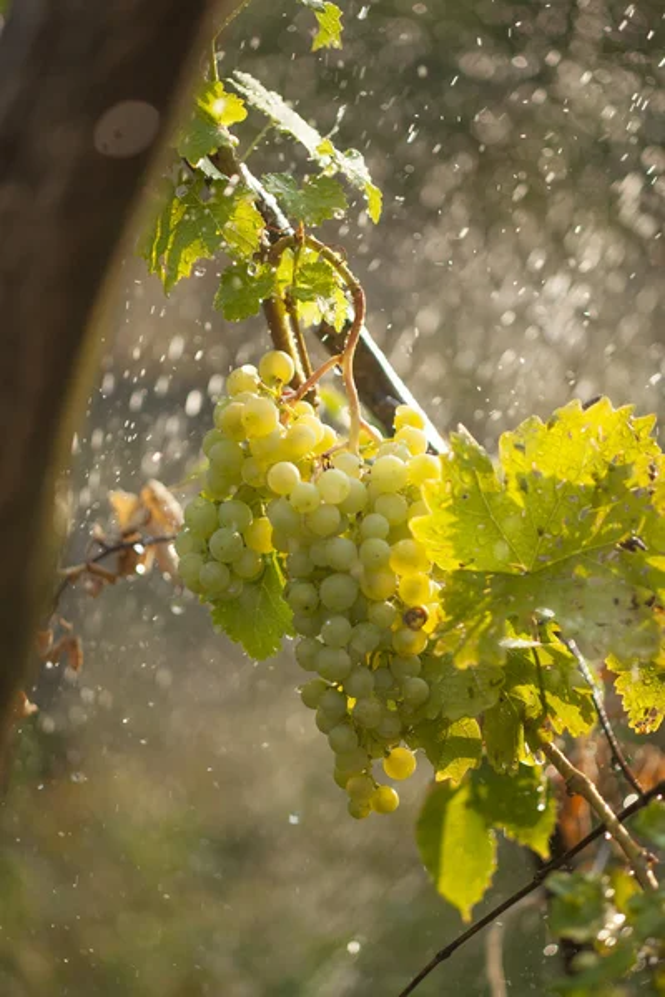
- Not the length, the width: how wide is the bunch of green grapes (centimetres)? Round it. Digits only.
= 9
- who is bigger, the green grape leaf at (x=311, y=140) or the bunch of green grapes?
= bunch of green grapes
- What distance is the green grape leaf at (x=311, y=140) from the camera at (centimetres)? Round it. Digits only.
= 79
